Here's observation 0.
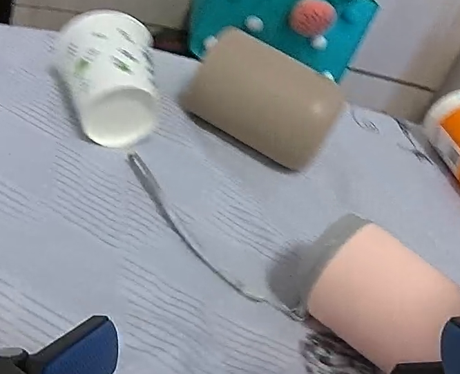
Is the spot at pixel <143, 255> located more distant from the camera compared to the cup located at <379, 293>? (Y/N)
Y.
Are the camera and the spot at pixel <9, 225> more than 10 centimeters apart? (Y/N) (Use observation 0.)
Y.
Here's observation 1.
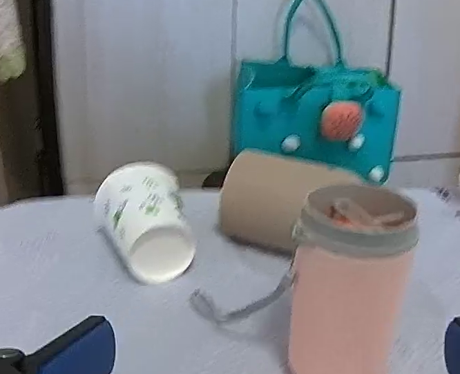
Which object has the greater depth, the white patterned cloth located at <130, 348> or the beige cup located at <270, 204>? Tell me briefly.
The beige cup lies farther out.
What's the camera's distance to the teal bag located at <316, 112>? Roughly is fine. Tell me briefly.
Somewhere near 88 centimeters.
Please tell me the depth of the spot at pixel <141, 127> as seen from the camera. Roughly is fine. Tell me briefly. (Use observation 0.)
Depth: 35 centimeters.
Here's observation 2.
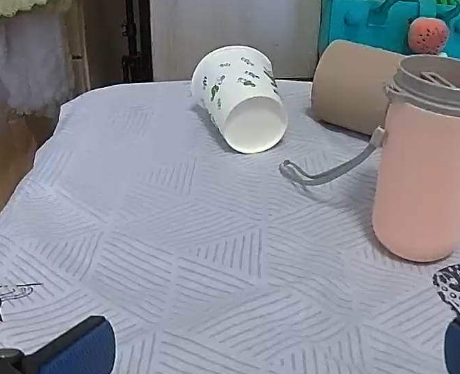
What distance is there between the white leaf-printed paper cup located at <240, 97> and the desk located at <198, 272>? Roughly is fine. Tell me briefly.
They're about 16 centimeters apart.
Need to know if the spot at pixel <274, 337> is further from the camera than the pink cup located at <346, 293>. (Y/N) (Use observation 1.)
Y.
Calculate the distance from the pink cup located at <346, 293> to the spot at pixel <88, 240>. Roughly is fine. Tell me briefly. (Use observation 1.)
The distance is about 27 centimeters.
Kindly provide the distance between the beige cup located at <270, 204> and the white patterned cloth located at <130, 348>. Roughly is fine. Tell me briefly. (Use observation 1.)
approx 16 centimeters
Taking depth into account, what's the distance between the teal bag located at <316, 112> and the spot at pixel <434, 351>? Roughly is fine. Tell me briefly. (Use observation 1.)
~62 centimeters
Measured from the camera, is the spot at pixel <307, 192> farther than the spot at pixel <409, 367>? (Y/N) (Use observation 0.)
Y.
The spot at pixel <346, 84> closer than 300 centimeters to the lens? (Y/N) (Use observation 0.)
Y.
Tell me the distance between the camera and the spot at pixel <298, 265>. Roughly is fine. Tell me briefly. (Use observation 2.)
Somewhere near 30 centimeters.
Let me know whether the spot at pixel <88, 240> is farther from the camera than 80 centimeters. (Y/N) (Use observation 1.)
N.
